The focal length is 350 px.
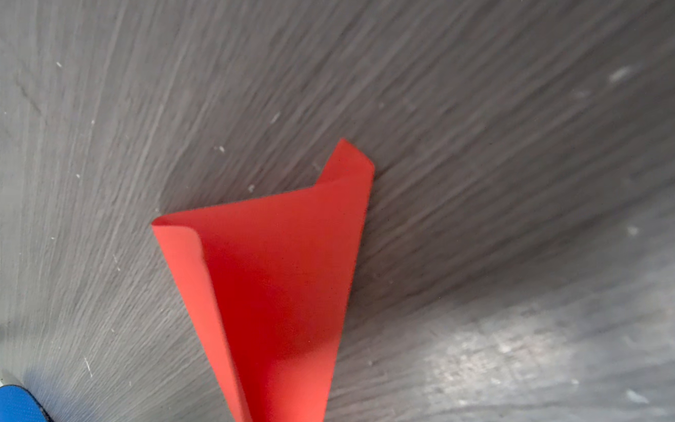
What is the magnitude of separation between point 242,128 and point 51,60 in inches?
3.70

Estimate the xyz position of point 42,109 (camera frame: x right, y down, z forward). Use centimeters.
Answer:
(-13.0, -4.3, 13.4)

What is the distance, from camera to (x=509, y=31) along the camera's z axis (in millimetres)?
70

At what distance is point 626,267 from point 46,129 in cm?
20.0

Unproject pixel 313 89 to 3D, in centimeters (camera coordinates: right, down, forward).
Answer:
(-0.7, -2.7, 8.6)

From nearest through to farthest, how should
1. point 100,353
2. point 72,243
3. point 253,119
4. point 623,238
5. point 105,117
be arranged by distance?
point 623,238 < point 253,119 < point 105,117 < point 72,243 < point 100,353

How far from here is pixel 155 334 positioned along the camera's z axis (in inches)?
6.17

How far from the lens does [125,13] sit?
3.94 inches

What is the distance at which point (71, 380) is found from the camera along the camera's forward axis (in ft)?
0.824

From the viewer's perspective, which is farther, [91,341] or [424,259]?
[91,341]

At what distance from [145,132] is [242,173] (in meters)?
0.043

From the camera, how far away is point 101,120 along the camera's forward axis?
120mm

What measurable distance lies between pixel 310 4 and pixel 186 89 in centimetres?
4.4

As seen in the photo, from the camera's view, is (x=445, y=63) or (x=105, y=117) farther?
(x=105, y=117)

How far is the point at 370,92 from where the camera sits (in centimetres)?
8.1

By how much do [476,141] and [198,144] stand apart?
0.250 feet

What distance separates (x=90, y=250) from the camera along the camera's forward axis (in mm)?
158

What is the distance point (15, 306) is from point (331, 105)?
347 mm

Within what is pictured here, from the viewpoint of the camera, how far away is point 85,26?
0.355ft

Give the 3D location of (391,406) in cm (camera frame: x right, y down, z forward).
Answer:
(1.6, 5.7, 10.8)

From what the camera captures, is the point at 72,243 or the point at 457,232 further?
the point at 72,243

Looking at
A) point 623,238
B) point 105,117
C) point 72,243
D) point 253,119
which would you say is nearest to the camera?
point 623,238

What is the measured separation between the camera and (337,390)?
4.55 inches
